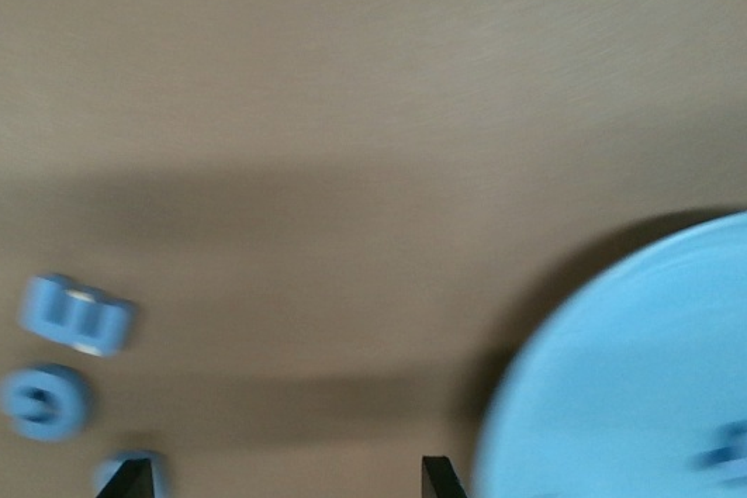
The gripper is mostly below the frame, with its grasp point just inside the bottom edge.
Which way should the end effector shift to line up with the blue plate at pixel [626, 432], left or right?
Confirmed: right.

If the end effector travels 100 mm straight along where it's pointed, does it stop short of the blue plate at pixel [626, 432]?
No

